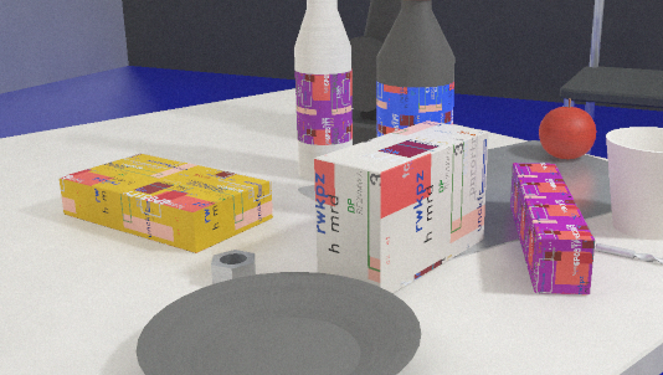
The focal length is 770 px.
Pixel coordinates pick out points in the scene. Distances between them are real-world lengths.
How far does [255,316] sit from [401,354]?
4.80 inches

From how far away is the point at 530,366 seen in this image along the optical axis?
0.47 m

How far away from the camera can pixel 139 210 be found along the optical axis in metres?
0.68

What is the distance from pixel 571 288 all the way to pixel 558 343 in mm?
72

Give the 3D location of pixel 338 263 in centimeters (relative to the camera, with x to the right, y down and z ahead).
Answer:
(0.5, 5.7, 57.5)

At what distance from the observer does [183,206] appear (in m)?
0.65

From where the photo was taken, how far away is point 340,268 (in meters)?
0.57

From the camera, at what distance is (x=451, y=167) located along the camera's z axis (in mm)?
596

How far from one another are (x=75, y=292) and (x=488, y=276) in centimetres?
31.4

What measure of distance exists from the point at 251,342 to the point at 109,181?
286mm

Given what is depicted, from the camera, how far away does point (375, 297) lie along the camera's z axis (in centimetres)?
52.6

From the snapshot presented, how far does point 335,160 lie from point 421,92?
0.474ft

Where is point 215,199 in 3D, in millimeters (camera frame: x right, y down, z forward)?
(-99, 10, 668)

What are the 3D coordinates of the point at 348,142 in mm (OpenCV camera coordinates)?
(18, -49, 829)

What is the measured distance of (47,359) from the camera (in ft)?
1.63

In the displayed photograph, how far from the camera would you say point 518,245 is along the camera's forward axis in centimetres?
65.3

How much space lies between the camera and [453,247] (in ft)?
2.05

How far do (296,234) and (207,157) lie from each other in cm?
27.9
